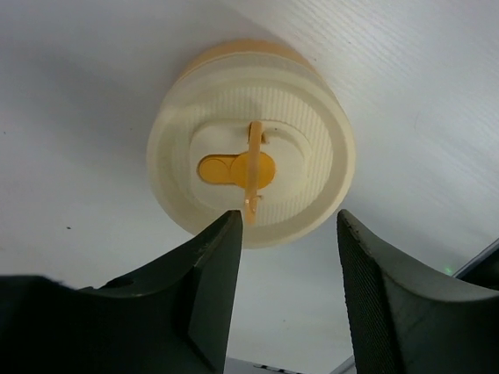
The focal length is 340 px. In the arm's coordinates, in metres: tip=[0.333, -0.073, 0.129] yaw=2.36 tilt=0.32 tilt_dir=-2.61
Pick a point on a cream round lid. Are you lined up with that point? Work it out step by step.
Cream round lid: at (251, 138)
Spot straight below the gripper: (280, 158)
Gap right in the picture ≈ -0.015 m
Gap up in the picture ≈ 0.018 m
Picture right, in the arm's axes = (cos(yaw), sin(yaw)) = (cos(2.36), sin(2.36)) = (-0.710, 0.704)
Picture up, in the arm's axes = (-sin(yaw), cos(yaw)) = (-0.704, -0.710)
Move = gap right * picture right + gap up * picture up = -0.015 * (-0.710, 0.704) + 0.018 * (-0.704, -0.710) = (-0.002, -0.023) m
Target = tip + move = (0.333, -0.073) + (-0.002, -0.023) = (0.331, -0.096) m
Distance to move = sqrt((-0.002)^2 + (-0.023)^2) = 0.023 m
Lined up (within 0.02 m)? 0.023 >= 0.02, so no
